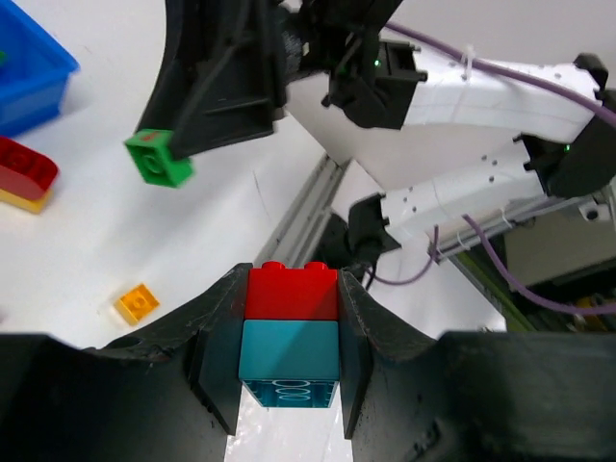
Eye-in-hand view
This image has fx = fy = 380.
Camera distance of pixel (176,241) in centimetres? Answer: 48.3 centimeters
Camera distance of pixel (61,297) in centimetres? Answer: 37.2 centimeters
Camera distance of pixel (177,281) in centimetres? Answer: 46.0 centimeters
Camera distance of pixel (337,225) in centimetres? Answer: 69.7 centimeters
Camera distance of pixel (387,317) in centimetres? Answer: 9.4 centimeters
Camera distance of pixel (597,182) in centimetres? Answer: 41.3 centimeters
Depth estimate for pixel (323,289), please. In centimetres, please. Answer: 13.3 centimeters
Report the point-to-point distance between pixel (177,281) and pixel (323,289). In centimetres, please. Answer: 36.7 centimeters
